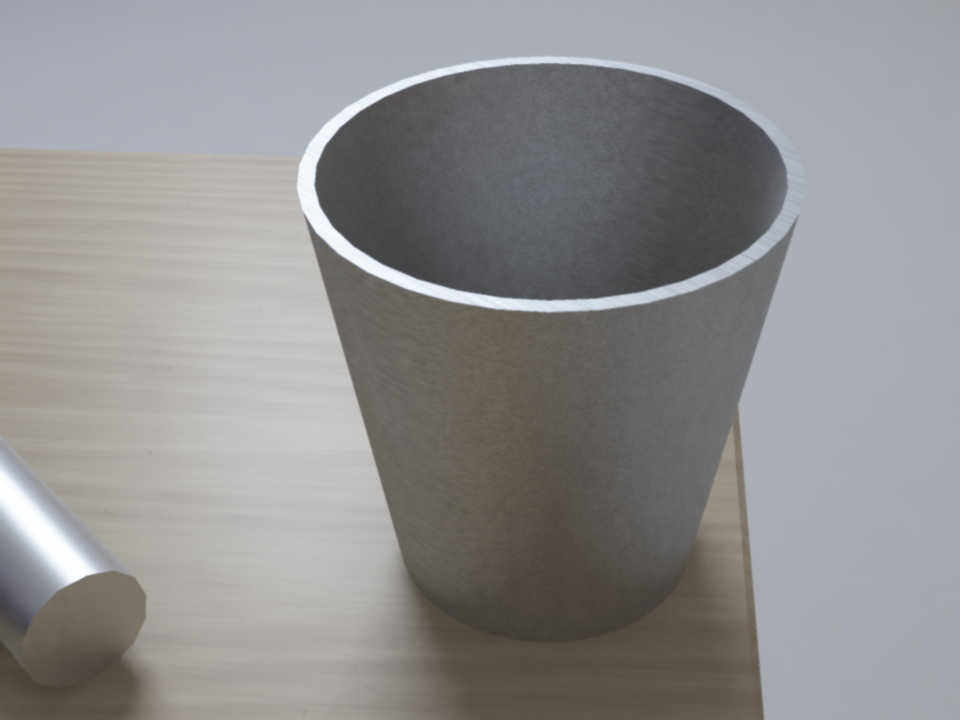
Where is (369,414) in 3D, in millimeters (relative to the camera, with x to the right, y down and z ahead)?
(-21, 10, 270)

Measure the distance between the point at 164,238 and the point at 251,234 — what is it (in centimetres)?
2.5

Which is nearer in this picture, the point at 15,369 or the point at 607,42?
the point at 15,369

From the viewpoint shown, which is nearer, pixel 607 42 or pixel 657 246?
pixel 657 246

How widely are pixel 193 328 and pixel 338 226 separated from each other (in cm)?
11.8

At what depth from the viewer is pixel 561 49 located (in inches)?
102.22

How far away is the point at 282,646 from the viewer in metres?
0.29

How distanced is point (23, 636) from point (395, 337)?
0.309 feet

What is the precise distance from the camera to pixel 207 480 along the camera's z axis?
0.33 metres

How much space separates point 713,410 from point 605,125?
72 mm

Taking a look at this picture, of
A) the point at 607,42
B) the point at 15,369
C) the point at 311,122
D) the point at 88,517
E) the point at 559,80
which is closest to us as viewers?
the point at 559,80

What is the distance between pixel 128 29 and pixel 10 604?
2584 mm

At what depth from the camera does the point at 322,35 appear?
8.736 ft

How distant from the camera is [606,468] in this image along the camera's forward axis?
0.828 ft

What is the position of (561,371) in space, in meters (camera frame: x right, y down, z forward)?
(0.013, 0.002, 0.233)

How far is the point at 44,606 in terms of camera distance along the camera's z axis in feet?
0.88

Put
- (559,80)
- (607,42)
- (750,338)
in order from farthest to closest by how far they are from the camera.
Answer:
(607,42) → (559,80) → (750,338)

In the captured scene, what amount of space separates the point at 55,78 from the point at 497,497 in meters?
2.46

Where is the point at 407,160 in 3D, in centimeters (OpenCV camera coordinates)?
(-1.5, -4.1, 29.2)

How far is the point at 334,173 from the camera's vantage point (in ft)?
0.89

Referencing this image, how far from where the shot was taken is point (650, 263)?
1.004 ft

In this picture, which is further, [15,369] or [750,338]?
[15,369]

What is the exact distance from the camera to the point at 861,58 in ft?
8.35
